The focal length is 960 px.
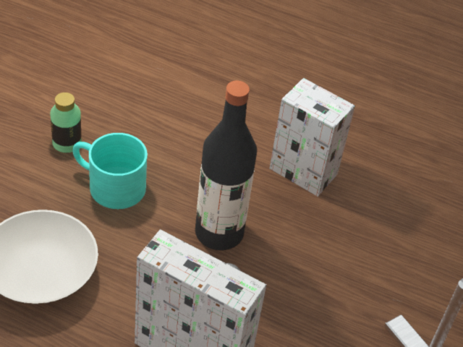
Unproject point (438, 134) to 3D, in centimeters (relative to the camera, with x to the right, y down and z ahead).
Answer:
(35.9, -6.8, 167.1)

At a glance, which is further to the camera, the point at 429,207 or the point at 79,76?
the point at 79,76

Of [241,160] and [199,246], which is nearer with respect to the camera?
[241,160]

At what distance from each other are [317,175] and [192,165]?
8.08 inches

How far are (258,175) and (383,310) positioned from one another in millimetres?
309

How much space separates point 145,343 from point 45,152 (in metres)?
0.402

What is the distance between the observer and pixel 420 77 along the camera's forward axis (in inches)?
69.48

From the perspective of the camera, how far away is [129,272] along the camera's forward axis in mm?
1420

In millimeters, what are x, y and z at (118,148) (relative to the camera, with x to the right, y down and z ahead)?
(-178, -39, 1518)

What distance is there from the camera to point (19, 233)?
4.682 ft

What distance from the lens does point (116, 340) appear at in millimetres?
1341

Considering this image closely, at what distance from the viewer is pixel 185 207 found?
1.511 meters

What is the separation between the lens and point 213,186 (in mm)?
1359

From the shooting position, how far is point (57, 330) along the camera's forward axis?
1.344 meters

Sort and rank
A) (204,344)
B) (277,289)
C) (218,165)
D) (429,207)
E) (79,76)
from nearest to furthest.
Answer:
(204,344) < (218,165) < (277,289) < (429,207) < (79,76)

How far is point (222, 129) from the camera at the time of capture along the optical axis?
1.305m

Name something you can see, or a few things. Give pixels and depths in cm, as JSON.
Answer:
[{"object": "bottle", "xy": [226, 175], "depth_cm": 133.3}, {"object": "mug", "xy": [118, 161], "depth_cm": 154.1}]

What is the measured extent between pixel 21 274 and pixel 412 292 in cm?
57.7
